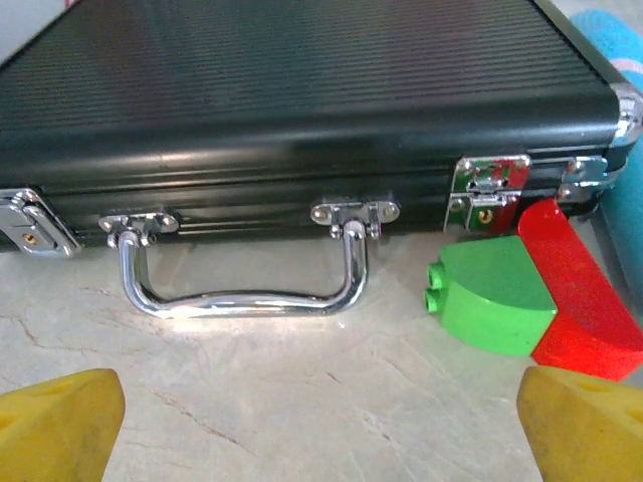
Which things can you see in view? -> I can see a black case with a metal handle and latches, a green block, a red block, a light-blue object and my yellow gripper fingers.
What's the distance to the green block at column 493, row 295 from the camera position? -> Approximately 5.0 inches.
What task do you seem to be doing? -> Possibly reaching for the case's handle or the blocks.
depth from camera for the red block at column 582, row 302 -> Around 4.7 inches.
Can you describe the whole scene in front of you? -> A black case with a ridged lid, a shiny metal handle and metal latches lies on a pale, marble-patterned surface. A green block and a curved red block sit next to each other by the right-hand latch, and something light blue is at the right edge. My two yellow gripper fingers show at the bottom corners.
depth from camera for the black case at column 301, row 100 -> It's about 6.1 inches away.
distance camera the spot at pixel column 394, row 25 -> 7.5 inches or so.
